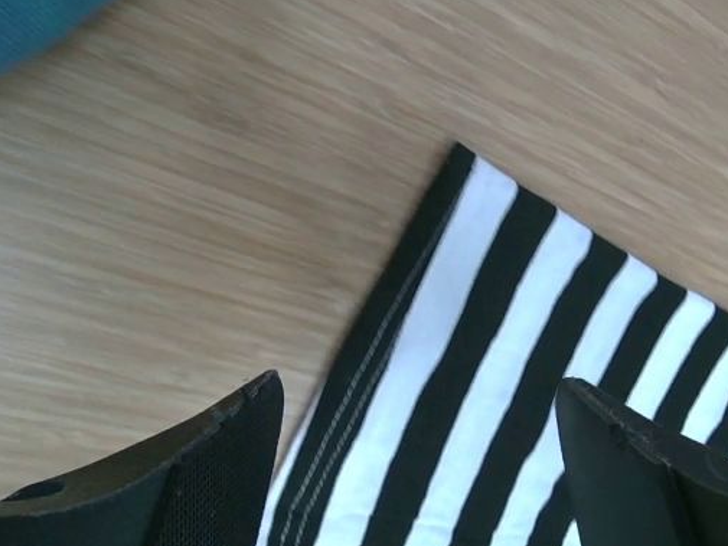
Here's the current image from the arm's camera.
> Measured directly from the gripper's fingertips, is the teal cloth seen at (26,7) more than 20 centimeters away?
no
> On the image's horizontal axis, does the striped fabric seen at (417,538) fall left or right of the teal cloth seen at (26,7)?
right
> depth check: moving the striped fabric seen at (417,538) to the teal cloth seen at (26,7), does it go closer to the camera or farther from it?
closer
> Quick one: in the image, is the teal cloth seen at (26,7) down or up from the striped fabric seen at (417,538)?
up
